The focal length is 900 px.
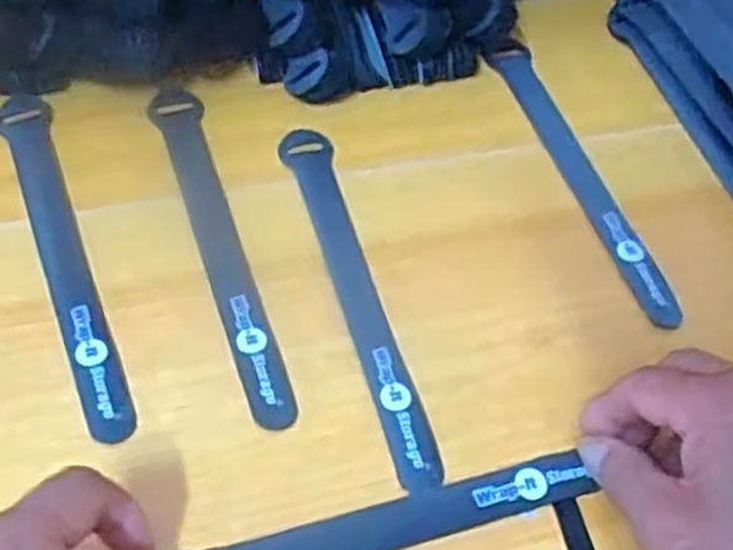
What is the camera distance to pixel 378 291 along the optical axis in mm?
414

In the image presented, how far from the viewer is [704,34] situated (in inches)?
18.81

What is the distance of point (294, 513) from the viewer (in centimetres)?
35.0

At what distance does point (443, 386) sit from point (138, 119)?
212 mm

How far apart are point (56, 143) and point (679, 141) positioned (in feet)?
1.063

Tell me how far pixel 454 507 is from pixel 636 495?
0.071 metres

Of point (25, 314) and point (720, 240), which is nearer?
point (25, 314)

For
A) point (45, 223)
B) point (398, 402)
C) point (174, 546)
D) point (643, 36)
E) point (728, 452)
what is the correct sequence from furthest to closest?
point (643, 36), point (45, 223), point (398, 402), point (174, 546), point (728, 452)

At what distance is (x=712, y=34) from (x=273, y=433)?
1.014ft

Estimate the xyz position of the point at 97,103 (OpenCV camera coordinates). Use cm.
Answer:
(-14.0, -8.9, 47.1)

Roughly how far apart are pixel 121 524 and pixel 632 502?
0.184 m

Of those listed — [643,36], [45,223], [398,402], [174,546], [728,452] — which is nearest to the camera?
[728,452]

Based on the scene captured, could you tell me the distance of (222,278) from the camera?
41.3cm

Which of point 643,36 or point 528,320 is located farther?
point 643,36

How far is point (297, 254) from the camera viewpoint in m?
0.423

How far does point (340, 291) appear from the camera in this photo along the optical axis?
0.412 m

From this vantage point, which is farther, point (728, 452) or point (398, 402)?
point (398, 402)

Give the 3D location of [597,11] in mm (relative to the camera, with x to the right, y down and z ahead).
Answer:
(137, -156, 539)

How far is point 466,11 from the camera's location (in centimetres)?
47.3

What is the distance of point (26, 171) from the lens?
44.1 cm

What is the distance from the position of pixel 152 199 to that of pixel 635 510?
26.0 cm

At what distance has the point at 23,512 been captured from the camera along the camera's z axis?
269 mm

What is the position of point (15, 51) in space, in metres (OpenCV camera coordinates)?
(-0.172, -0.109, 0.444)
